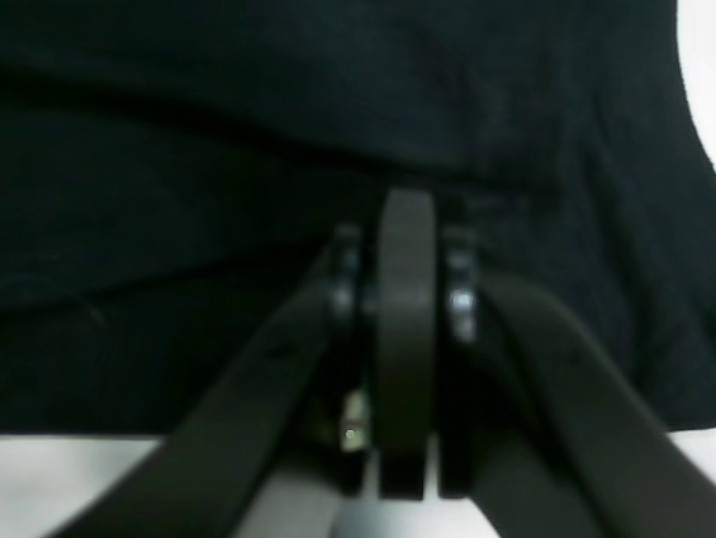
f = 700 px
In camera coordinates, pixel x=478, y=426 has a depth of 0.10 meters.
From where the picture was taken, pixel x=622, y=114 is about 0.19 meters away.
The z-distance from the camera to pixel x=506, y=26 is 0.19 meters.
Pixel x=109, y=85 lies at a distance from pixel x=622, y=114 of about 0.14 meters.
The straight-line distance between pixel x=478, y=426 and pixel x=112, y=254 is 0.12 meters.
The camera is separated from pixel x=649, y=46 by 0.19 meters.
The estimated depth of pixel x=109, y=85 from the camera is 0.19 meters.
